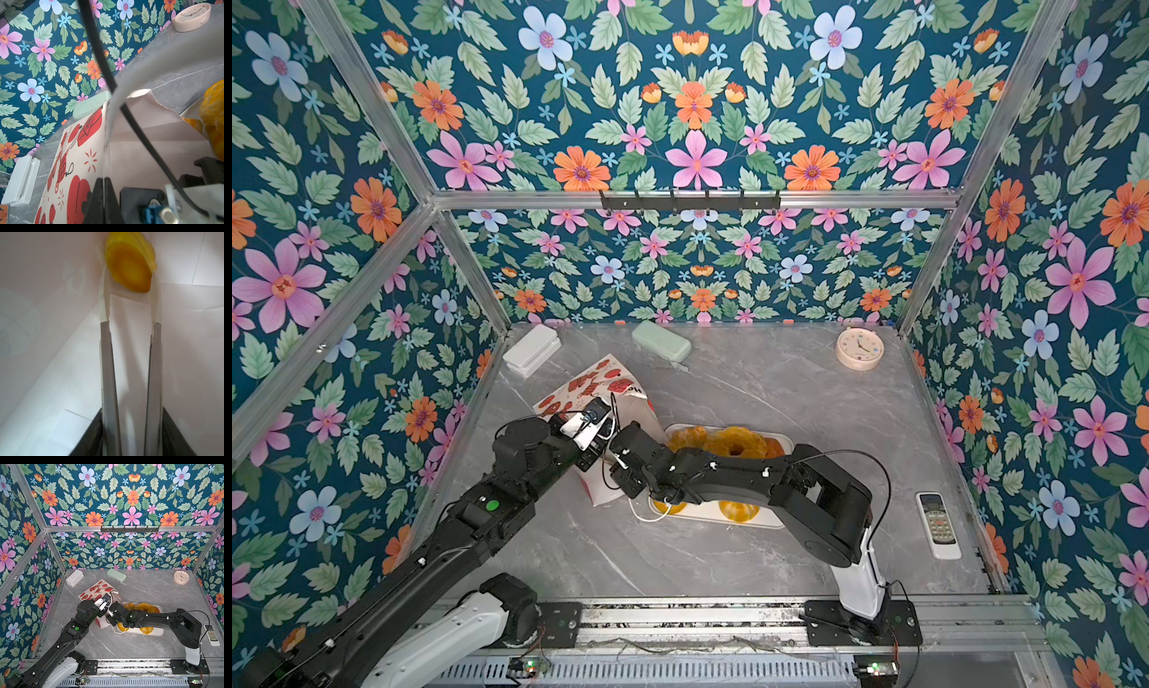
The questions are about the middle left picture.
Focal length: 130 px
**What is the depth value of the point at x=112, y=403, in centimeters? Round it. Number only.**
8

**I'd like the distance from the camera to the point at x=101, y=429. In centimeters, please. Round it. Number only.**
8

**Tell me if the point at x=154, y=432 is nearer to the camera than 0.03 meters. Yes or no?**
No

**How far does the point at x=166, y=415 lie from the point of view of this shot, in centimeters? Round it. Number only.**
7

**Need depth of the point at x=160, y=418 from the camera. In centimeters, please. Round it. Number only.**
7

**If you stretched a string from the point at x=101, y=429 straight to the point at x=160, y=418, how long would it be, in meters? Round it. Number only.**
0.04

